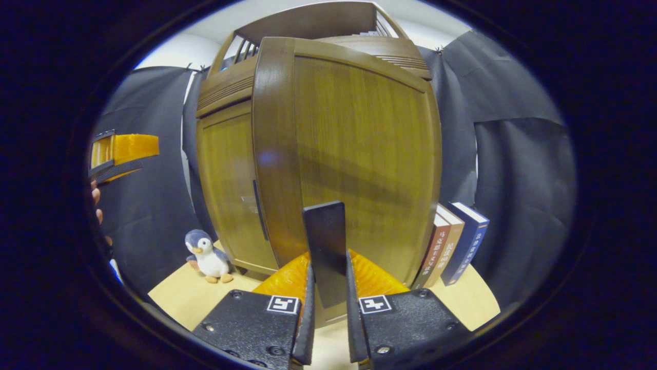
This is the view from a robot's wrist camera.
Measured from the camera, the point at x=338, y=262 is 4.4 inches away.
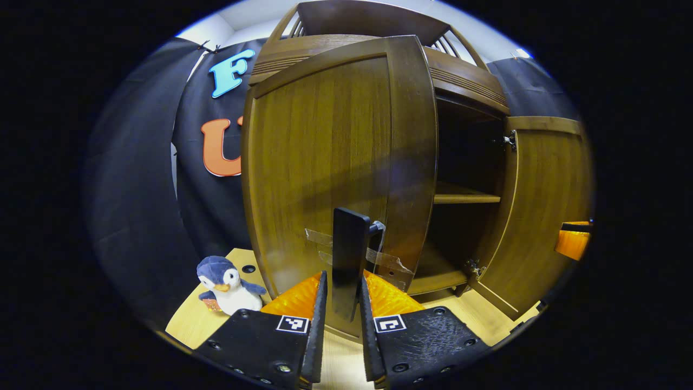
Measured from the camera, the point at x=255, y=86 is 7.2 inches away.
